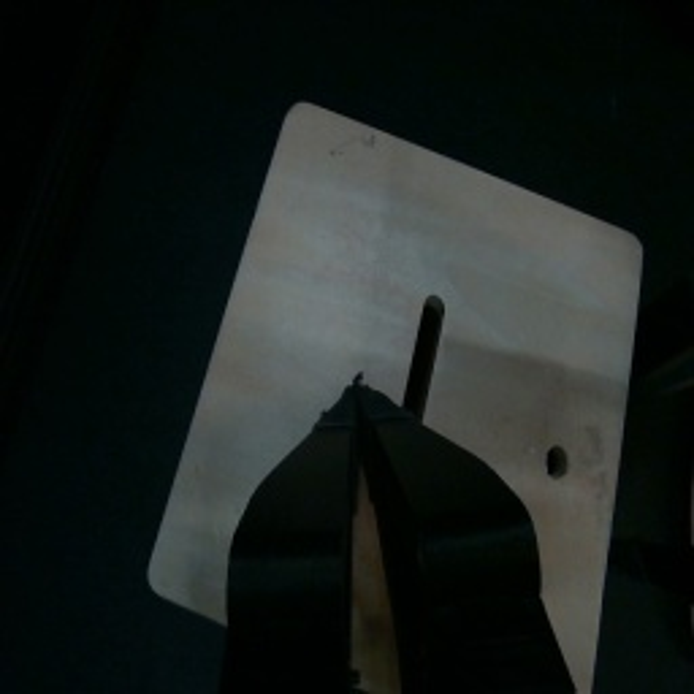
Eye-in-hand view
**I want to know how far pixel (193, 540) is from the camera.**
roughly 5.7 inches

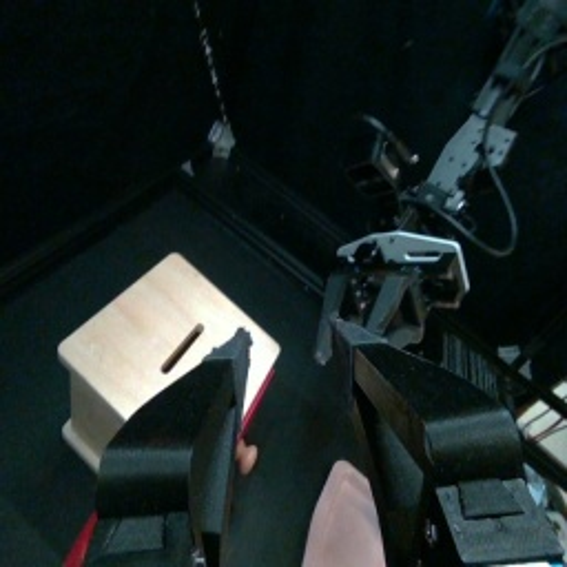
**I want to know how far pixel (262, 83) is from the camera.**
roughly 30.3 inches

